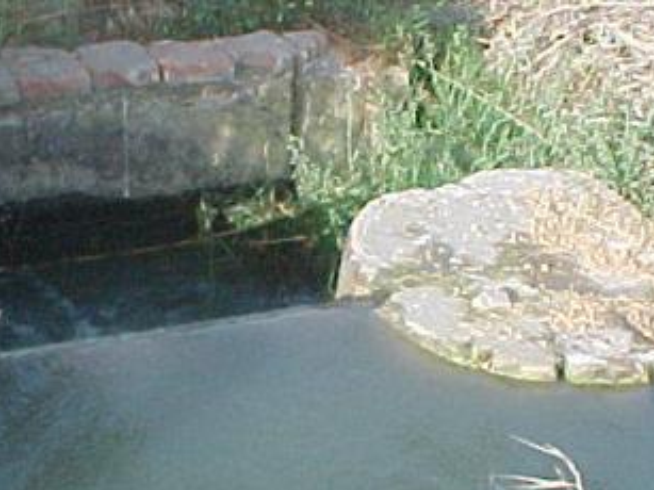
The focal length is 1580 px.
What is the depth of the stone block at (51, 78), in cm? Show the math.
Endpoints: (1, 56), (89, 90)
Physical size ≈ 29.4 cm
Size in pixels = √((89 - 1)² + (90 - 56)²) = 94 px
Distance from the camera = focal length × physical size / size in pixels = 1580 × 29.4 / 94 = 494.2 cm
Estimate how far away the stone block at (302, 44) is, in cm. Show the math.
Endpoints: (284, 43), (329, 39)
Physical size ≈ 14.7 cm
Size in pixels = √((329 - 284)² + (43 - 39)²) = 45 px
Distance from the camera = focal length × physical size / size in pixels = 1580 × 14.7 / 45 = 516.1 cm
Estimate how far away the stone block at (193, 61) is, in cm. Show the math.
Endpoints: (158, 62), (233, 60)
Physical size ≈ 24.2 cm
Size in pixels = √((233 - 158)² + (62 - 60)²) = 75 px
Distance from the camera = focal length × physical size / size in pixels = 1580 × 24.2 / 75 = 509.8 cm
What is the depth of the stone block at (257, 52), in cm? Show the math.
Endpoints: (231, 57), (290, 46)
Physical size ≈ 19.7 cm
Size in pixels = √((290 - 231)² + (57 - 46)²) = 60 px
Distance from the camera = focal length × physical size / size in pixels = 1580 × 19.7 / 60 = 518.8 cm
